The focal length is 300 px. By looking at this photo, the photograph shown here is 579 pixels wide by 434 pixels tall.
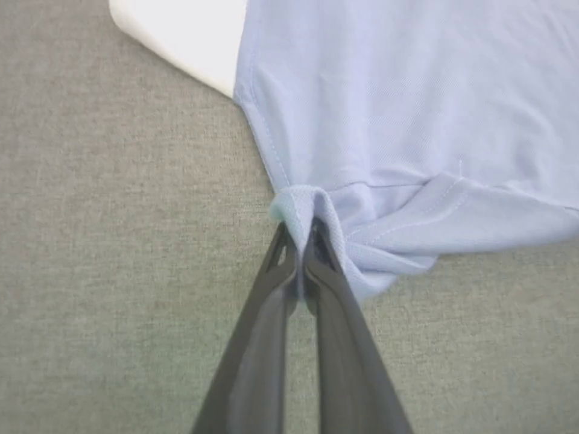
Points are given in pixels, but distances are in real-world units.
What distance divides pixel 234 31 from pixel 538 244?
0.20 metres

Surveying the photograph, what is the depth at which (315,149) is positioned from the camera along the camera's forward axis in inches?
5.99

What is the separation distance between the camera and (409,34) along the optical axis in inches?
7.08

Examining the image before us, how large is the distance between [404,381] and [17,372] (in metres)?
0.16

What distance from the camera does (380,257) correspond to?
0.14m

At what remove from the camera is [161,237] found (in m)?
0.13

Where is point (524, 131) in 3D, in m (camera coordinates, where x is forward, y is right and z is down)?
(0.169, 0.139, -0.051)

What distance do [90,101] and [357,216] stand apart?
0.15 meters

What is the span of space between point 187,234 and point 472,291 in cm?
14.0

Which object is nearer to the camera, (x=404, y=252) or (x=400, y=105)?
(x=404, y=252)

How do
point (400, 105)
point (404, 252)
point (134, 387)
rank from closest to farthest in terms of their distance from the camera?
point (134, 387)
point (404, 252)
point (400, 105)

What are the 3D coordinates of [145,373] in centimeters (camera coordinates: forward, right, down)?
(12.0, -5.9, 6.4)

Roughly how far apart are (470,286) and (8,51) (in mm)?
282

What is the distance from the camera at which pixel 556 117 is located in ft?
0.57

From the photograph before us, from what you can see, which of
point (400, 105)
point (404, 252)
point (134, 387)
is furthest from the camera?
point (400, 105)

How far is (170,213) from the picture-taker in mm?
137

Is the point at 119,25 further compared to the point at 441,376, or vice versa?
the point at 119,25

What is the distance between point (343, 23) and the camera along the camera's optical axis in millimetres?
173

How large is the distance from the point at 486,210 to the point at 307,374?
117 mm

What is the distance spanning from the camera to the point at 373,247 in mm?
137

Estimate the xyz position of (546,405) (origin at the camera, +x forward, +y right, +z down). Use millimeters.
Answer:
(136, 122, 90)

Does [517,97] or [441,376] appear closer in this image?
[441,376]

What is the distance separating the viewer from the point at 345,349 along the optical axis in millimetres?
64
